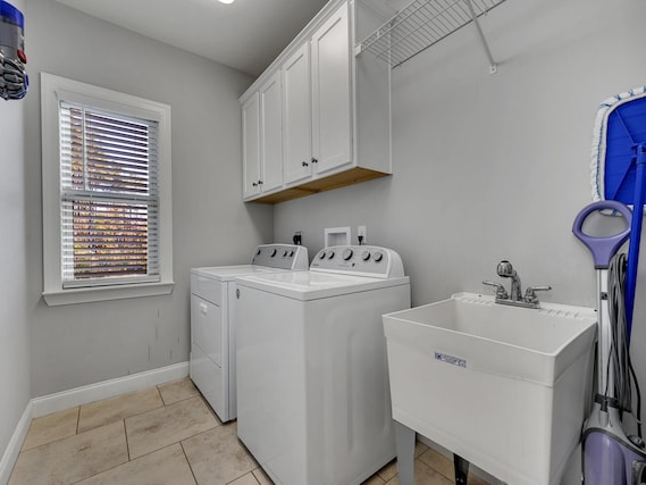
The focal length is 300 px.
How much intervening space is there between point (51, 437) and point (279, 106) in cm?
250

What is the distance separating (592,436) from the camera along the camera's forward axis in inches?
33.2

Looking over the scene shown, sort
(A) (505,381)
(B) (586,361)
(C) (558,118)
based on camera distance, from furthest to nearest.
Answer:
(C) (558,118)
(B) (586,361)
(A) (505,381)

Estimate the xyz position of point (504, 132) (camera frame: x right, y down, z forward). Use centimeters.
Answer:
(79, -48, 128)

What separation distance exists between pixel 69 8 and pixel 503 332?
328 cm

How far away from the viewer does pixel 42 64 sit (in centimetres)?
197

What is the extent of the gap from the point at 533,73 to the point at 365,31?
0.87 metres

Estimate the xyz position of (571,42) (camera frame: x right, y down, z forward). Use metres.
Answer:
(0.93, -0.74, 1.09)

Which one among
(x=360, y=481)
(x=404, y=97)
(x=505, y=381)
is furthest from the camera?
(x=404, y=97)

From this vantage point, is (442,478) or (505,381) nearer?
(505,381)

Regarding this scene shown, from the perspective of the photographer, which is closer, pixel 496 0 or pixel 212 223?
pixel 496 0

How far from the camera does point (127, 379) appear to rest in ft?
7.33

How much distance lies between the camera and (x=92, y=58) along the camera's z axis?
214 cm

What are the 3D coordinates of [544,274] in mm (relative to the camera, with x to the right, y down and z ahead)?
(885, 127, 1164)

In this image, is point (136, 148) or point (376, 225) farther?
point (136, 148)

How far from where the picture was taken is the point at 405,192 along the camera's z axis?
1.68 metres

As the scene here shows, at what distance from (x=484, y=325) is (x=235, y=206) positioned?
7.38 feet

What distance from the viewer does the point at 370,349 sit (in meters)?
1.36

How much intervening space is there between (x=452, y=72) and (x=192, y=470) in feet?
7.68

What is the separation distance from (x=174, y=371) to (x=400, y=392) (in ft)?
6.94

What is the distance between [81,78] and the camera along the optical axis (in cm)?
210

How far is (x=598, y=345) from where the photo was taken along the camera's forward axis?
0.92 metres

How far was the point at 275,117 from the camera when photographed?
2253 millimetres
